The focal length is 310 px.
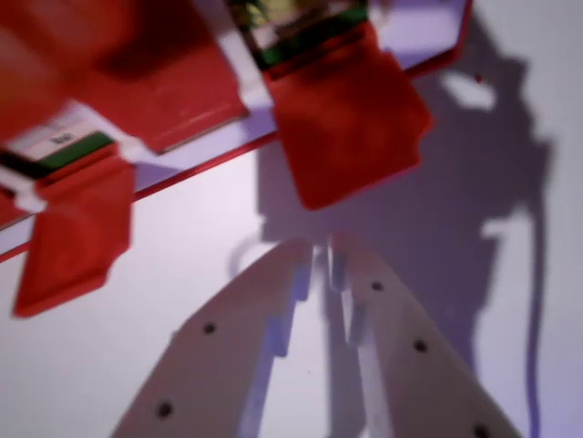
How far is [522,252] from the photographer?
109mm

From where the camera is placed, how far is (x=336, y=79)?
69mm

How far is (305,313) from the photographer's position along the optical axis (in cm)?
11.8

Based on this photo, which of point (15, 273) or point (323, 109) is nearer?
point (323, 109)

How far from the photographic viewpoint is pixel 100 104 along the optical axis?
0.062 meters

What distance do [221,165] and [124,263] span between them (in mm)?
51

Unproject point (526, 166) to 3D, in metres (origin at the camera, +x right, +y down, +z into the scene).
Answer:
(0.073, -0.013, 0.098)

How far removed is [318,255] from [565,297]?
0.093 meters

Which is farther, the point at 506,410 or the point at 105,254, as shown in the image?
the point at 506,410

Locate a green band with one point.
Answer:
(61, 154)

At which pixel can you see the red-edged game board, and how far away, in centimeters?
(200,155), 8.3 centimeters

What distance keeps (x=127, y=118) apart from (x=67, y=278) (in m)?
0.035

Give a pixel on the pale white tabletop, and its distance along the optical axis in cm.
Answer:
(182, 265), 11.1 cm

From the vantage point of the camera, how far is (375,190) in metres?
0.101

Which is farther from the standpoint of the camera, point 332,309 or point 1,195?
point 332,309

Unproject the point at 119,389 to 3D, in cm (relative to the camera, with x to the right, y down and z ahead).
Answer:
(-7.3, 7.7, 13.3)

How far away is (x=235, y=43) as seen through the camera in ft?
0.202

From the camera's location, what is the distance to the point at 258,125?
7.9 cm

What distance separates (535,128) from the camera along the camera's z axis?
94 millimetres

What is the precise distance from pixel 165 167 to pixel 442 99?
80 millimetres
